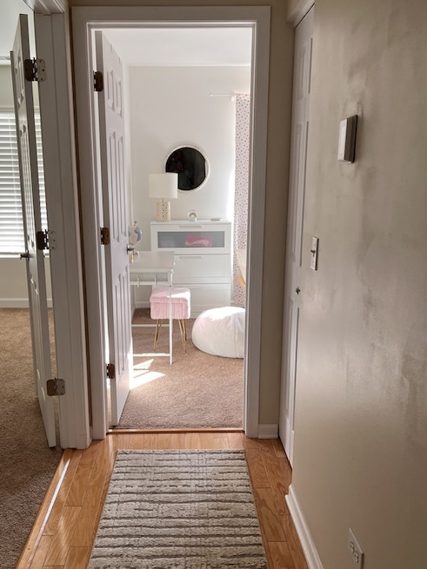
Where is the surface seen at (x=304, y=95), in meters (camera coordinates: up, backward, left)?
(0.82, -2.39, -0.39)

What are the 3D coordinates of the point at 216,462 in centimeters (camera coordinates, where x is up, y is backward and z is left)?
(-91, -268, -2)

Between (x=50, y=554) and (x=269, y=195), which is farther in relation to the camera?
(x=269, y=195)

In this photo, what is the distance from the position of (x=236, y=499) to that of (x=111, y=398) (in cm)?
101

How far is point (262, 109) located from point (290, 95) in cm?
14

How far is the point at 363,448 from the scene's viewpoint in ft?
4.69

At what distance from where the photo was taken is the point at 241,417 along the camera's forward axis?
3187 millimetres

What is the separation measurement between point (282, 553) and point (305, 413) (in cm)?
55

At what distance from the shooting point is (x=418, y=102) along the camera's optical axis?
3.74 ft

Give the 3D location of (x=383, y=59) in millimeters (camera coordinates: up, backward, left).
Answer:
(545, -1353, -411)

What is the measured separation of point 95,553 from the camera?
1997 millimetres

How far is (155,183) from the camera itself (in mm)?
5131

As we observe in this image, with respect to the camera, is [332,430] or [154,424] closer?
[332,430]

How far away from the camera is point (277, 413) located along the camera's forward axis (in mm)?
2933

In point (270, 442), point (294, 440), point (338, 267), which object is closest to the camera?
point (338, 267)

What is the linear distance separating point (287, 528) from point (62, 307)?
4.79ft

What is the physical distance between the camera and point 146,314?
5.53 m

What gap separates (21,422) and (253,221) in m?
1.82

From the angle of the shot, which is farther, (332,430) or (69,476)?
(69,476)

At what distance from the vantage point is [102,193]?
2.81 m

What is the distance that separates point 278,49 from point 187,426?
204cm

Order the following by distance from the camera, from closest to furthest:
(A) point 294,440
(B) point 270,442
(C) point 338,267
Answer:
(C) point 338,267, (A) point 294,440, (B) point 270,442

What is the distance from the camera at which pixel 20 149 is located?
114 inches
